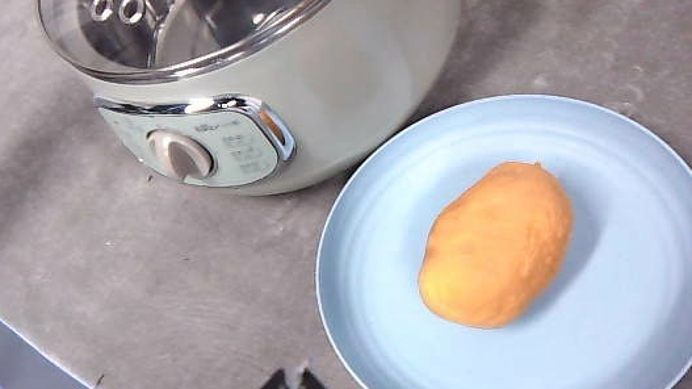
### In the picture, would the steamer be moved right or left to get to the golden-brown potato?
right

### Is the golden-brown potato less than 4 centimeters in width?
no

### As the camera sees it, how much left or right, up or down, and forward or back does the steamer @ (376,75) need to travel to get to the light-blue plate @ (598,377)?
10.3 centimeters right / 16.0 centimeters down / 3.5 centimeters back

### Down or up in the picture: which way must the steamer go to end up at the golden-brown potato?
down

